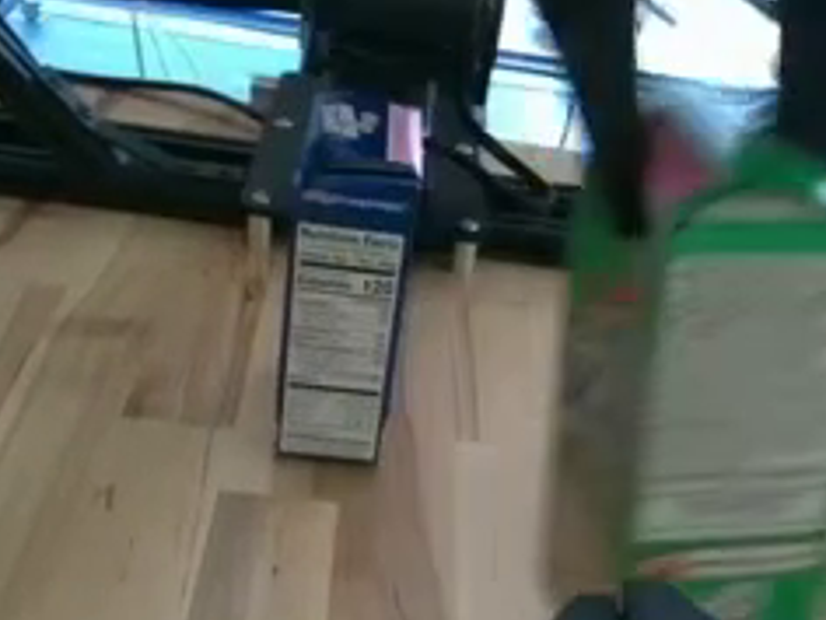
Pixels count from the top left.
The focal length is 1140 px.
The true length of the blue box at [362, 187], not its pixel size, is 13.6 centimeters.
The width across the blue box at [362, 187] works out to 3.8 centimeters.
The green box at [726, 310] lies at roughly 21.7 centimeters from the camera.
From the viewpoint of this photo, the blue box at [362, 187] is 37.9 centimeters away.
